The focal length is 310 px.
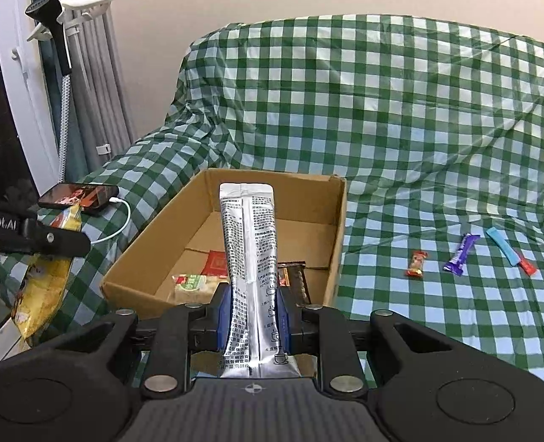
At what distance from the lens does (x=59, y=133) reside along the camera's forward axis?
0.860 meters

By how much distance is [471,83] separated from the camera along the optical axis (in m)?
0.594

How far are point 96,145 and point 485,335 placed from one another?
1110 millimetres

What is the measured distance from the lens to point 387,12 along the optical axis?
0.685 m

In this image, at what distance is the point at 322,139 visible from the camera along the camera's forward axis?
2.448 ft

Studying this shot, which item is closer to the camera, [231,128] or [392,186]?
[392,186]

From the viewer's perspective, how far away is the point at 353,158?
0.730 metres

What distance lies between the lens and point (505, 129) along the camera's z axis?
1.923ft

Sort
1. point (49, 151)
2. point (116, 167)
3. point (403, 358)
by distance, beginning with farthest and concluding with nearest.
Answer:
1. point (49, 151)
2. point (116, 167)
3. point (403, 358)

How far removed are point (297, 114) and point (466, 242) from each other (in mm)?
488

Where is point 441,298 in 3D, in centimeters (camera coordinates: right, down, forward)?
(28.1, 12.7, 45.6)

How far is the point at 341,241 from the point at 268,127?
466 millimetres

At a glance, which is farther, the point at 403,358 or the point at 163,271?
the point at 163,271

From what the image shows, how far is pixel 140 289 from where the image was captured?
43.1 cm

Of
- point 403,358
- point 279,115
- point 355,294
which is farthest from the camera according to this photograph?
point 279,115

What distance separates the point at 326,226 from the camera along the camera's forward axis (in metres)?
0.600

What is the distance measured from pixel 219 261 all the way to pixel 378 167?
429mm

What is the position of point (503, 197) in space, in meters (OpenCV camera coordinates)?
(0.570, -0.055, 0.620)

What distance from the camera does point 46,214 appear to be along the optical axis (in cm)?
43.8

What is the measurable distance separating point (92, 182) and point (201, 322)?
1.826 ft

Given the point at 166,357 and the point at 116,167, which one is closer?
the point at 166,357

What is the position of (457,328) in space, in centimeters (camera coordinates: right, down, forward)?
(28.3, 16.3, 39.7)

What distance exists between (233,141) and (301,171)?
7.56 inches
